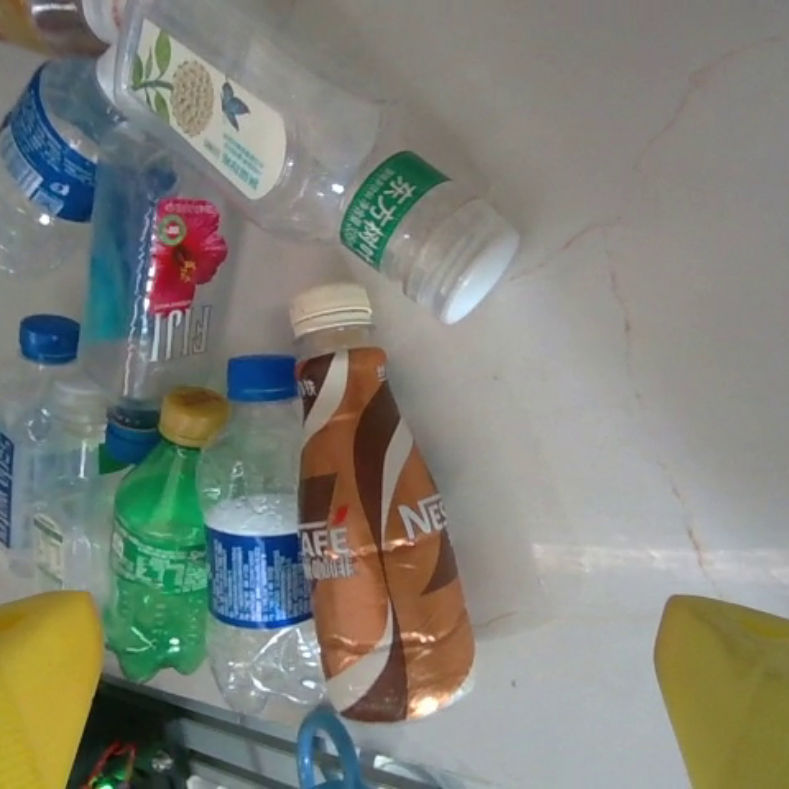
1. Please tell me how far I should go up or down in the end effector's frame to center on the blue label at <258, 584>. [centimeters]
down 11.5 centimeters
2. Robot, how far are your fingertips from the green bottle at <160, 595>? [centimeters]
24.5 centimeters
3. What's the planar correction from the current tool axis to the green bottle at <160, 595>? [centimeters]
left 10.3 centimeters; down 15.2 centimeters
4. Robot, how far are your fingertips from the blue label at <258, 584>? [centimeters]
18.1 centimeters
